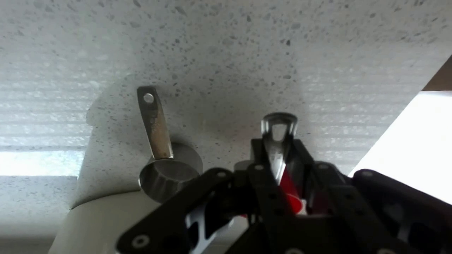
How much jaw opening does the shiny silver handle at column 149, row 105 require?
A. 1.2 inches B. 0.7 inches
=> B.
